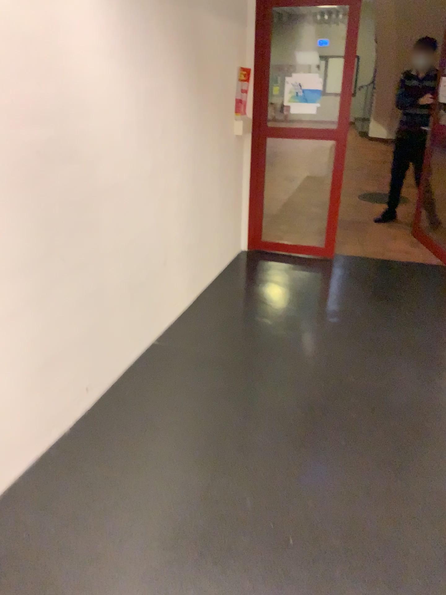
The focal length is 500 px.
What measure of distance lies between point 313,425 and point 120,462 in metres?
0.89

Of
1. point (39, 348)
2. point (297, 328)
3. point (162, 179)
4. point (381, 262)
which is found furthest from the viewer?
point (381, 262)

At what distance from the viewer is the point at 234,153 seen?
163 inches

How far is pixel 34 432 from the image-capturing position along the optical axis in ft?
6.68

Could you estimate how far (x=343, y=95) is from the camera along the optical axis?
392cm

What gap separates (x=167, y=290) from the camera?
3.16 metres

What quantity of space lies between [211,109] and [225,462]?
244 cm

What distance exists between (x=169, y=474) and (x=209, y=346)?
3.56 feet

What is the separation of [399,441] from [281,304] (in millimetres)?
1512

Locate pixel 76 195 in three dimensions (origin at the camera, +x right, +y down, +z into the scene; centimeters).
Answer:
(-61, -40, 208)

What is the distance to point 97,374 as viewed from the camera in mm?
2467

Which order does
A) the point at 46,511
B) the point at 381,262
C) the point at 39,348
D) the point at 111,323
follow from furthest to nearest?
1. the point at 381,262
2. the point at 111,323
3. the point at 39,348
4. the point at 46,511

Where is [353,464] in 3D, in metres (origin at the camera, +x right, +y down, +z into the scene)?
(0.55, 0.73, 2.09)

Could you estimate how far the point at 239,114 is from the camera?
4086 mm

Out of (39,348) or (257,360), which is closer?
(39,348)

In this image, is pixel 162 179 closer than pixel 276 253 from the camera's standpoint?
Yes

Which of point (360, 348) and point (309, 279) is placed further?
point (309, 279)

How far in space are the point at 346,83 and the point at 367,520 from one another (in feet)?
10.7

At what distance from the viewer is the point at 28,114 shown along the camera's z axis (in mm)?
1731

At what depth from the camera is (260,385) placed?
263 cm

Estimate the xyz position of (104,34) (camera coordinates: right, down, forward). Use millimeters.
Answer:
(-508, -1106, 2145)

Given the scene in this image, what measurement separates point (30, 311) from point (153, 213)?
1.10 metres

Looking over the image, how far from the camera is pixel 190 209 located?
3.33 meters
